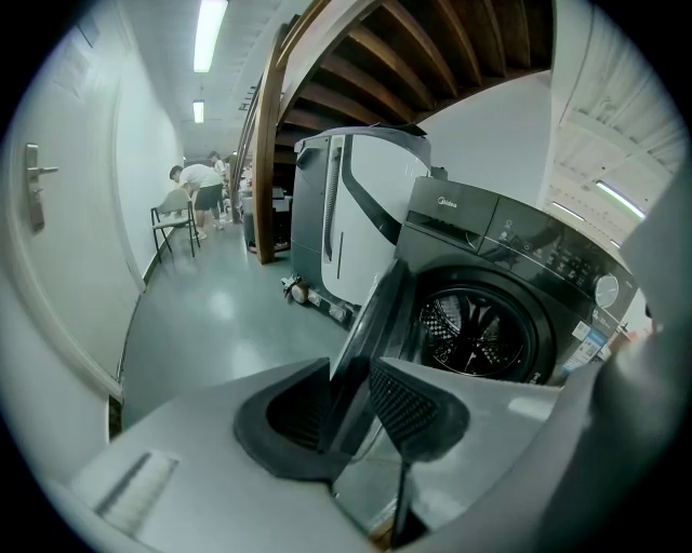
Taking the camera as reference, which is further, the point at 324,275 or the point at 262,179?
the point at 262,179

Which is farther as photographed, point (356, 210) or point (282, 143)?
point (282, 143)

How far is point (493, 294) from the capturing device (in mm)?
284

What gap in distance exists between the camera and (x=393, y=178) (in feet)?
1.800

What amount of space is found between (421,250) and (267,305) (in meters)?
1.039

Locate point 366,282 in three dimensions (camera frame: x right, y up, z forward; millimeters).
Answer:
(85, -19, 745)

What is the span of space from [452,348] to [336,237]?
764 millimetres

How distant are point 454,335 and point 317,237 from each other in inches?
34.28

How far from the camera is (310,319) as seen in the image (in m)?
1.018

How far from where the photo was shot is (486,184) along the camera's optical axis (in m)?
1.039

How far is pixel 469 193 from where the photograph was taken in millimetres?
267

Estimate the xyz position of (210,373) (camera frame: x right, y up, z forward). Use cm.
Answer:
(-68.9, -47.8, 60.7)

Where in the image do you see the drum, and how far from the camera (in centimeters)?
(476,335), 67.6 centimeters

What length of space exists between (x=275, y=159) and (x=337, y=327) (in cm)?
160.7

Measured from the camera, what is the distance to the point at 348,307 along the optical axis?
0.898 metres

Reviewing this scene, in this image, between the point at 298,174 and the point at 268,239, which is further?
the point at 268,239

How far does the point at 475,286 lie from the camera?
0.311 meters

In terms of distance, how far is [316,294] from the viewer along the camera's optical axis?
3.346 feet
